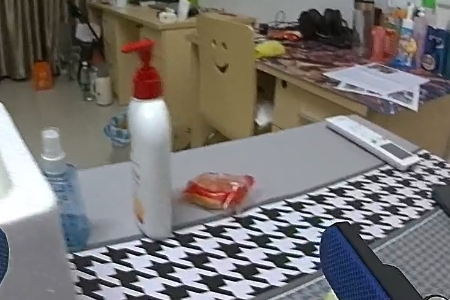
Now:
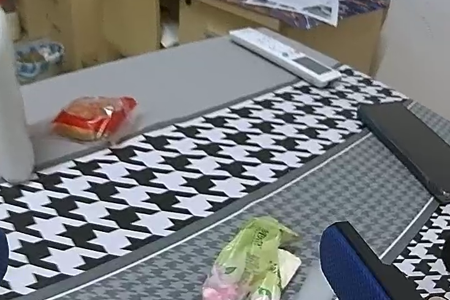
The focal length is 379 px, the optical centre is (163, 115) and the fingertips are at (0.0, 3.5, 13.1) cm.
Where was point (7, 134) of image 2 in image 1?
[156, 200]
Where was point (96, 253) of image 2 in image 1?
[227, 296]
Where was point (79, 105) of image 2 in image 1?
[207, 179]
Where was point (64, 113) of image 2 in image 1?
[195, 184]
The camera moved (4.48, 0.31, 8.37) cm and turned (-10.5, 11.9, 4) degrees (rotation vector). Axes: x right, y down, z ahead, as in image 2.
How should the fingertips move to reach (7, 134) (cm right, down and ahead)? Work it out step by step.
Same point in image 1: (156, 200)
Lens distortion: too large to triangulate
Estimated depth ≈ 27.7 cm
Right of the camera ≈ -12.2 cm
Down from the camera ≈ 1.5 cm
From the fingertips = (right, down, depth) − fingertips = (-12.2, 1.5, 27.7) − (0.0, 3.5, 13.1) = (-12.2, -2.0, 14.6) cm
Would closing now pinch that exact spot? no
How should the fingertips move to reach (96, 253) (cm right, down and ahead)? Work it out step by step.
Same point in image 1: (227, 296)
Lens distortion: too large to triangulate
Estimated depth ≈ 24.8 cm
Right of the camera ≈ -4.6 cm
Down from the camera ≈ 9.6 cm
From the fingertips = (right, down, depth) − fingertips = (-4.6, 9.6, 24.8) − (0.0, 3.5, 13.1) = (-4.6, 6.1, 11.7) cm
Would closing now pinch that exact spot? no
